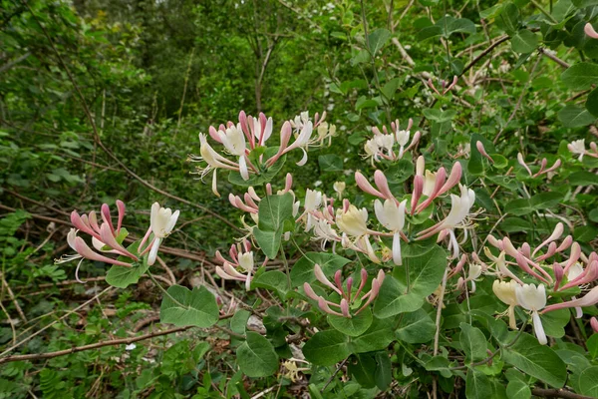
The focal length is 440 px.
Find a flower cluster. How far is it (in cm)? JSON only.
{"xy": [255, 144], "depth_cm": 32.7}
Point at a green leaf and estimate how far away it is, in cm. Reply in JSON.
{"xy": [416, 286], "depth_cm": 28.5}
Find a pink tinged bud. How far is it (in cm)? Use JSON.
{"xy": [95, 255], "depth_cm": 29.7}
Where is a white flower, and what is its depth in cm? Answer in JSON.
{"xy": [160, 227], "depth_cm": 30.8}
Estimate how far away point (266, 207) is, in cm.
31.5
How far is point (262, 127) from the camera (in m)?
0.324
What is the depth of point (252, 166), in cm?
31.5
